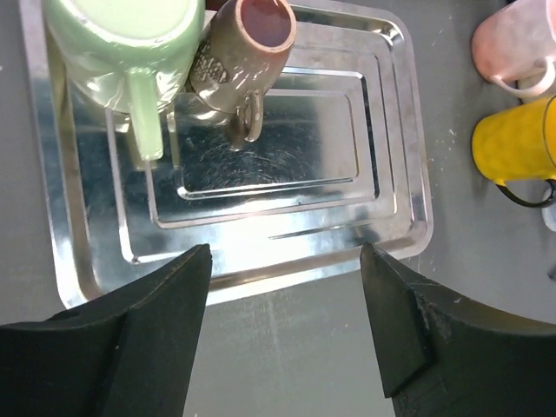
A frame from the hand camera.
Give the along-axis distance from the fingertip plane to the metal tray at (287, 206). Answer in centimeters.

11.8

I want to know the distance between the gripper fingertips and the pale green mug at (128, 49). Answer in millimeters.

131

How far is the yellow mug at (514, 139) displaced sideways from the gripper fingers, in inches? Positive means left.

-9.9

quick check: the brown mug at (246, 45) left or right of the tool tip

left

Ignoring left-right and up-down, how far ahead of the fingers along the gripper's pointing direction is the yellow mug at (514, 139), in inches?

8.5

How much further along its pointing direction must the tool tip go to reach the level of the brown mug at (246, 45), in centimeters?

13.0

